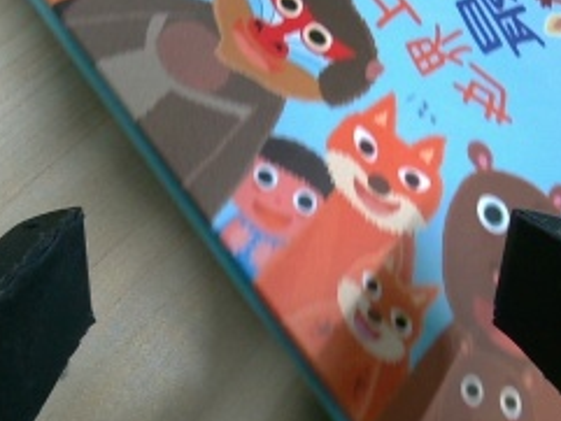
Which of the two, the point at [503, 352] or the picture book at pixel [455, 96], is further from the camera?
Answer: the picture book at pixel [455, 96]
does the point at [415, 170] sit further than 60mm away from the lens
Answer: yes
please estimate depth for the point at [510, 375]
Answer: Maybe 110mm.
Quick one: depth of the point at [394, 408]?
Answer: Maybe 98mm.
Using depth, how far is the picture book at pixel [455, 96] from the point at [282, 257]?
Answer: My estimate is 76mm.
Let me know the depth of the point at [257, 373].
Answer: Somewhere near 127mm.
